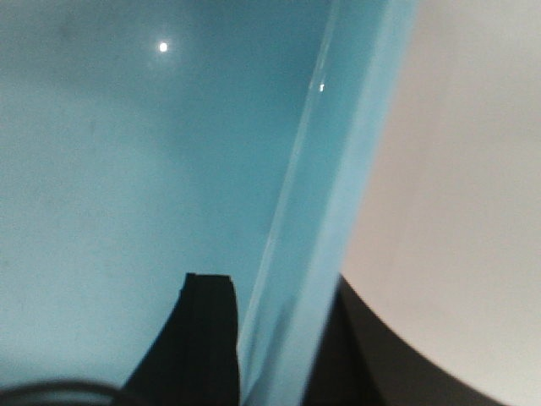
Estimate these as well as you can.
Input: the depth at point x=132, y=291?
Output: 17.0 cm
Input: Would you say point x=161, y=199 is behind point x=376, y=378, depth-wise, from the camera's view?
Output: yes
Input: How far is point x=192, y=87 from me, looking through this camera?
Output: 16.7 cm
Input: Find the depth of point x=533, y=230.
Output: 17.0 cm
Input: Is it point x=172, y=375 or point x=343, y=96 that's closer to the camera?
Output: point x=172, y=375
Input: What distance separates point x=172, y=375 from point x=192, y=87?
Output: 11.9 cm
